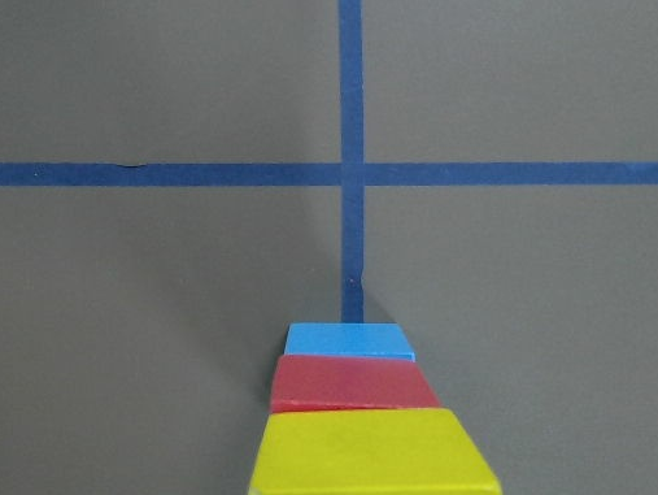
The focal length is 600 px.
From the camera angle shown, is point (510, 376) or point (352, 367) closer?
point (352, 367)

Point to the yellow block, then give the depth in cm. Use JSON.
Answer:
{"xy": [373, 478], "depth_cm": 13.2}

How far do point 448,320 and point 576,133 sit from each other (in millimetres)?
100

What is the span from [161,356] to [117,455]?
50 mm

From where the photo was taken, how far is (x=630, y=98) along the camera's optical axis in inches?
10.39

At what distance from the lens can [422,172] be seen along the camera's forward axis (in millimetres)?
265

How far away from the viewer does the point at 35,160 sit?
0.259 metres

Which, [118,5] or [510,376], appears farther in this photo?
[510,376]

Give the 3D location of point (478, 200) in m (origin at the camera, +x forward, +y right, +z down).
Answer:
(0.267, 0.066, -0.021)

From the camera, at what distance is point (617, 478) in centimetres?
28.2

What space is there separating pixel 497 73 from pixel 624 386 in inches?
6.02

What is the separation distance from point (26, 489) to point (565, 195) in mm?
276

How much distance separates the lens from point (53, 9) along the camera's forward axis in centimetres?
25.2

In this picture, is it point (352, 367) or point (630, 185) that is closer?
point (352, 367)

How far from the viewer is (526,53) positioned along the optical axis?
26.0 centimetres

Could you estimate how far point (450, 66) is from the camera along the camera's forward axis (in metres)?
0.260

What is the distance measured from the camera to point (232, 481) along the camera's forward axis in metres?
0.277

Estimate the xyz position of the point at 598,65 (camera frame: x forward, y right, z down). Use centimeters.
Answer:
(26.2, 11.8, -8.0)
